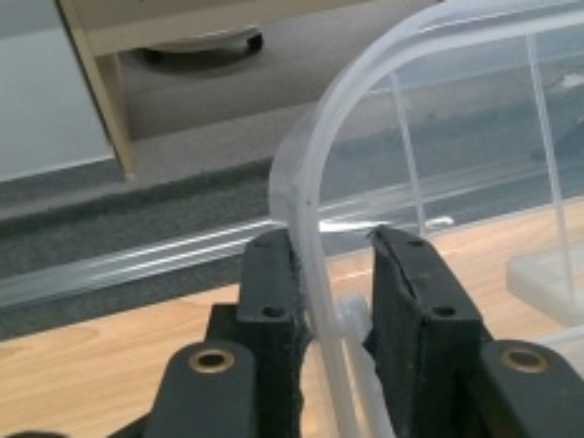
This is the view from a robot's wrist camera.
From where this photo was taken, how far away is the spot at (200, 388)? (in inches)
2.6 inches
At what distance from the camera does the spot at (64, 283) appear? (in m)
1.162 metres
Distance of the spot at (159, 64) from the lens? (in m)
1.798 metres
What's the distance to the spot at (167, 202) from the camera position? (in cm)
132.8 centimetres
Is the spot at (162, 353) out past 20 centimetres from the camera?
Yep
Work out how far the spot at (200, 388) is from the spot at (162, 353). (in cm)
28.5 centimetres
